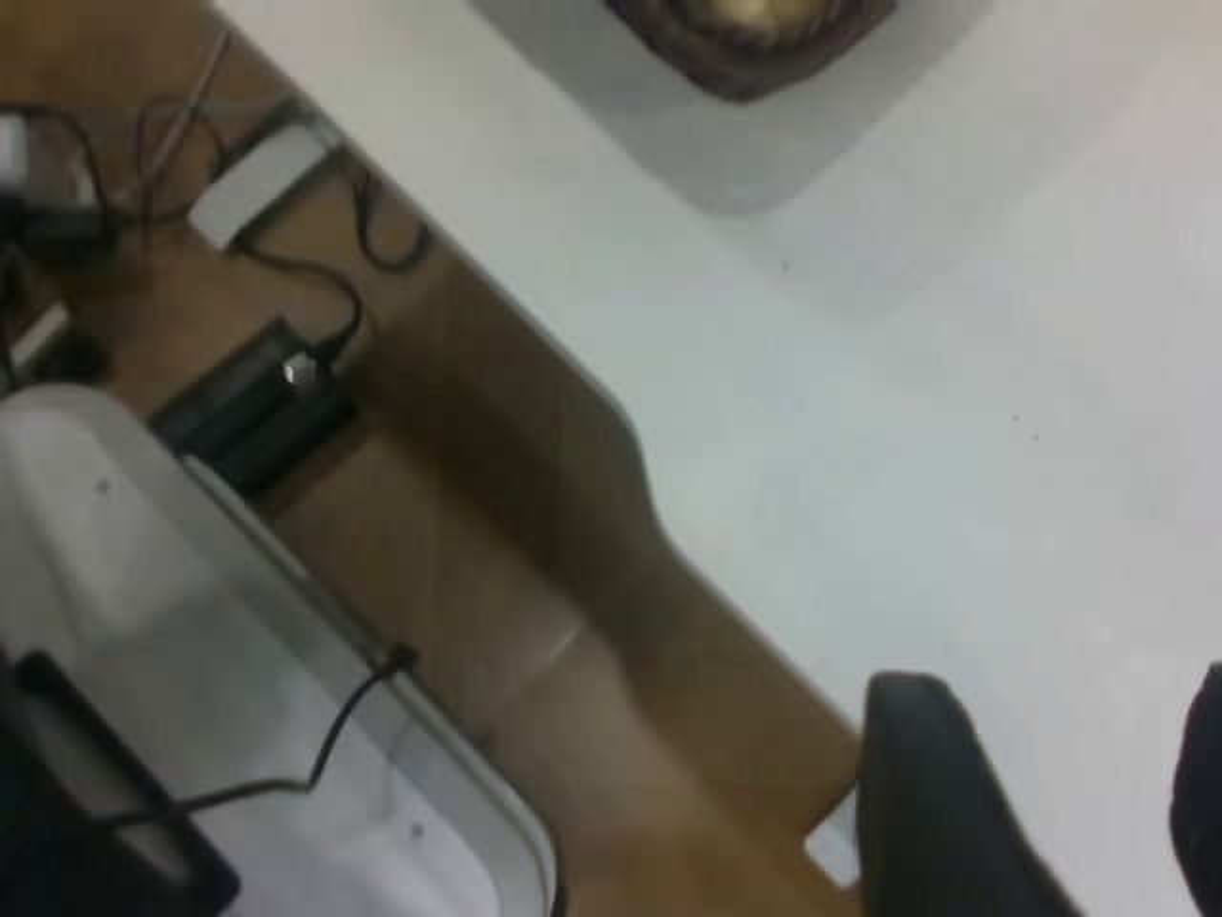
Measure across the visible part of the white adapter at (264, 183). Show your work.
Real span ≈ 6.9 cm
Endpoints: (242, 158), (279, 200)
Span in pixels = √((279 − 242)² + (200 − 158)²) = 56 px
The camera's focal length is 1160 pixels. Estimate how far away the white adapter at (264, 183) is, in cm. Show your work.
Depth = focal length × real span ÷ span in pixels = 1160 × 6.9 ÷ 56 = 142.9 cm
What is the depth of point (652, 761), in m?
1.262
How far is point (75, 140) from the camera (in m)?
1.434
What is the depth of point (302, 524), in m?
1.341
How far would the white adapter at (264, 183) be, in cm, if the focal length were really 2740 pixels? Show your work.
Depth = focal length × real span ÷ span in pixels = 2740 × 6.9 ÷ 56 = 337.6 cm
